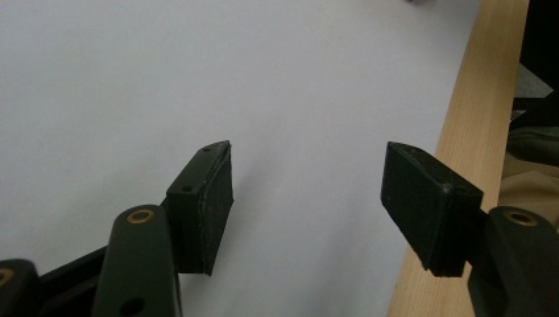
The surface at [410, 99] — depth?
A) 14.1 cm
B) 30.1 cm
C) 20.6 cm
D) 9.6 cm

C) 20.6 cm

For this image, determine the depth of the surface at [339, 153].
A) 5.3 cm
B) 31.5 cm
C) 9.6 cm
D) 17.4 cm

D) 17.4 cm

Work out how far the surface at [339, 153] is from the surface at [256, 124].
A) 5.3 cm
B) 10.0 cm

A) 5.3 cm

how far behind the surface at [492, 242], depth-wise, is the surface at [3, 112]?
A) 6.4 cm
B) 23.1 cm
C) 43.8 cm
D) 12.2 cm

A) 6.4 cm

Estimate how far from the lens the surface at [256, 124] is.
A) 9.0 cm
B) 54.6 cm
C) 16.4 cm
D) 29.9 cm

C) 16.4 cm

Depth to the surface at [555, 177], please.
A) 100.8 cm
B) 50.8 cm
C) 12.9 cm
D) 25.6 cm

D) 25.6 cm

How far off is the surface at [410, 99] from the surface at [492, 242]?
A) 8.3 cm
B) 16.0 cm

B) 16.0 cm

Find the distance between the surface at [86, 190] and the camera.
A) 12.9 cm
B) 3.0 cm
C) 6.2 cm

A) 12.9 cm

